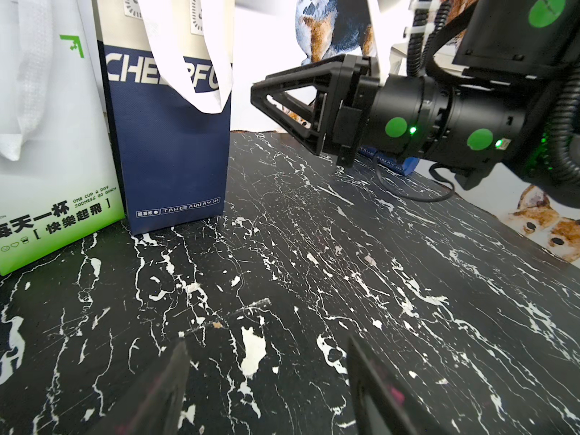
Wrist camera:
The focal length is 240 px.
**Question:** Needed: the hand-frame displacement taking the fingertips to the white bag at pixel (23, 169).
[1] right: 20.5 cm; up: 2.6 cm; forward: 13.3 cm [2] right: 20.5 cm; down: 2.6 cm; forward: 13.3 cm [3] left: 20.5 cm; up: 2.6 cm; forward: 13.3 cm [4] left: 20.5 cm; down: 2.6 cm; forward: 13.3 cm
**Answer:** [3] left: 20.5 cm; up: 2.6 cm; forward: 13.3 cm

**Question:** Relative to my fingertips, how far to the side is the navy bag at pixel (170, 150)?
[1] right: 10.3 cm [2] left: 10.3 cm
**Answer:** [2] left: 10.3 cm

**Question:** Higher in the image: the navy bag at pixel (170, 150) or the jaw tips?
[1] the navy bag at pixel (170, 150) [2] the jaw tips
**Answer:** [1] the navy bag at pixel (170, 150)

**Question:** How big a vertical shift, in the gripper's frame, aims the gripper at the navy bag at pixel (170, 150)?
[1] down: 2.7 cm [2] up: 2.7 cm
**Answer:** [2] up: 2.7 cm

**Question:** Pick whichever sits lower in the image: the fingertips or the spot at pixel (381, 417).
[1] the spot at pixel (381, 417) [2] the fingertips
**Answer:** [1] the spot at pixel (381, 417)

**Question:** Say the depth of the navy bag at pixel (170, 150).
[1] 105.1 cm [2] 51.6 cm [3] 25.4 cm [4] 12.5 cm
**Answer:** [3] 25.4 cm

